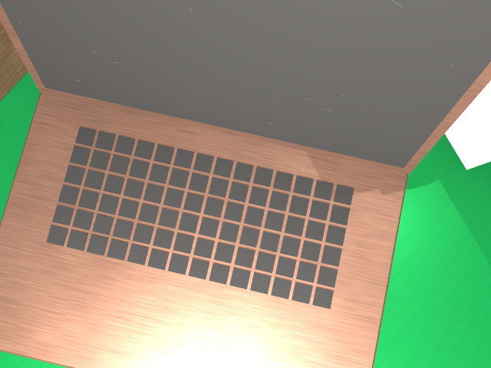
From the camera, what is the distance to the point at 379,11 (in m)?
0.266

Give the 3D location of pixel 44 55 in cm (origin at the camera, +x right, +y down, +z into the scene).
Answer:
(-16.8, -10.8, 37.5)

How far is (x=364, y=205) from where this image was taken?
0.412 metres

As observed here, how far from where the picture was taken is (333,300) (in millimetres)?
400

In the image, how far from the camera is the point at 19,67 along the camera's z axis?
4.166ft

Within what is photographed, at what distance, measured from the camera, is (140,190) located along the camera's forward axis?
41.3 centimetres

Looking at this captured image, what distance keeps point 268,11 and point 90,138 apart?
221 mm

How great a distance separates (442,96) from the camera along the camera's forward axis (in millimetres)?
317

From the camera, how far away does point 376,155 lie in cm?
39.9

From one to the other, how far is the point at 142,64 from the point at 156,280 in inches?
7.40

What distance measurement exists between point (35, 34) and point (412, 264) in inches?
14.94

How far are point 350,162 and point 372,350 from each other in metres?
0.169

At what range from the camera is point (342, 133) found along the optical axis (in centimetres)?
38.1

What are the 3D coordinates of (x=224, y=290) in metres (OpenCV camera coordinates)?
(-0.019, 0.096, 0.402)

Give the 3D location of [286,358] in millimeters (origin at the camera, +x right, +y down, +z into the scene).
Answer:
(36, 153, 393)

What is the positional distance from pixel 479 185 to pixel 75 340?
0.399 metres

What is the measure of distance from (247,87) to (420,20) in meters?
0.137

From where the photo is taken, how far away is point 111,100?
1.355 feet
